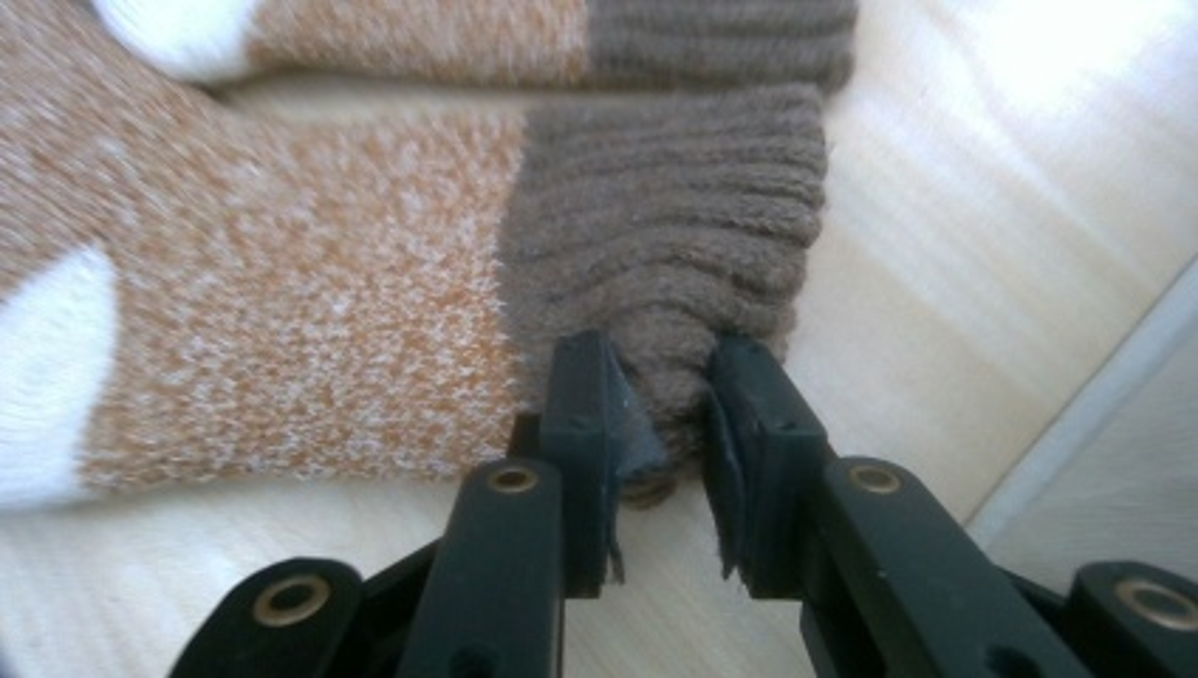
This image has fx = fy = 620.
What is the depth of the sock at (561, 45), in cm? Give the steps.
True size ≈ 16.3 cm
Opposite edges: (131, 45), (849, 45)
Apparent size = 849 - 131 = 718 px
Distance = focal length * true size / apparent size = 620 * 16.3 / 718 = 14.1 cm
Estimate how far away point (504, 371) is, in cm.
10.3
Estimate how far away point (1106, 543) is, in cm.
12.3
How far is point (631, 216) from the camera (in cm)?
11.1
